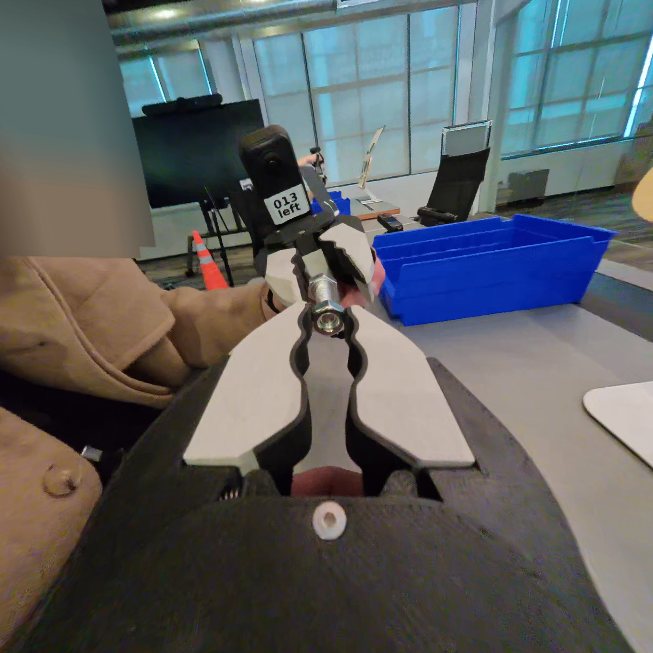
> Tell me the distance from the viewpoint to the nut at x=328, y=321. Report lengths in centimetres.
Around 14.1 centimetres.
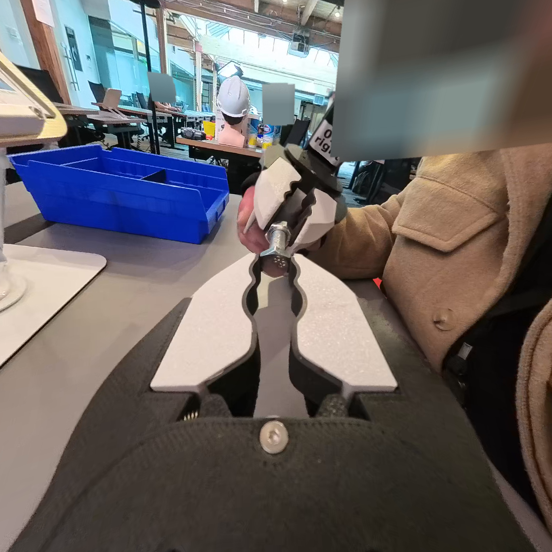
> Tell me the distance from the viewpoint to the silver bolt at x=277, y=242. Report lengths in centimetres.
Around 14.1 centimetres.
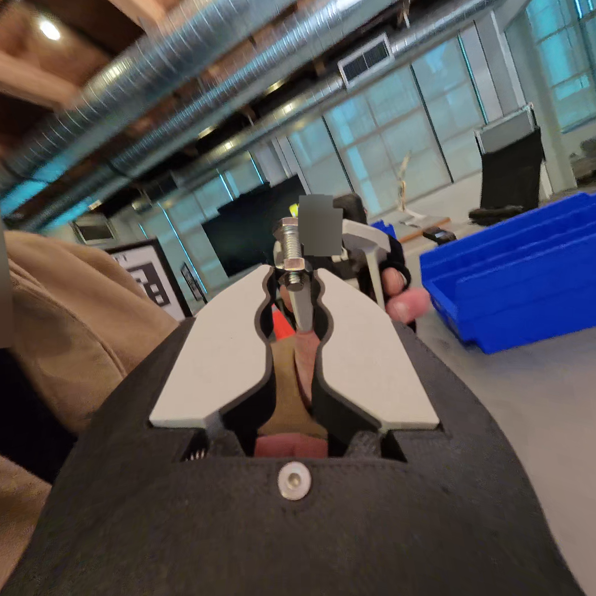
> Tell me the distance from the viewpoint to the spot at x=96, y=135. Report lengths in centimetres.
Around 278.0 centimetres.
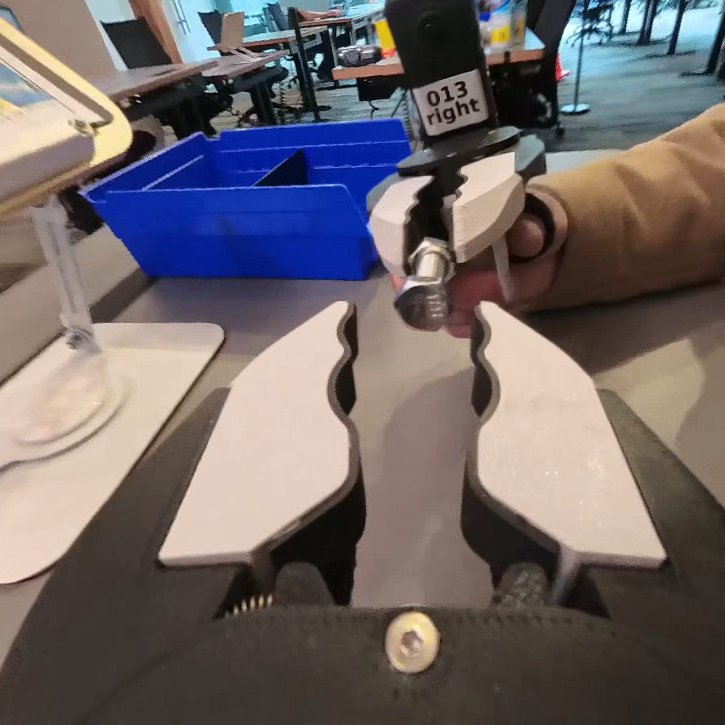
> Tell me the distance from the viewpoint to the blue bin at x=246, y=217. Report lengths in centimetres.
Around 41.4 centimetres.
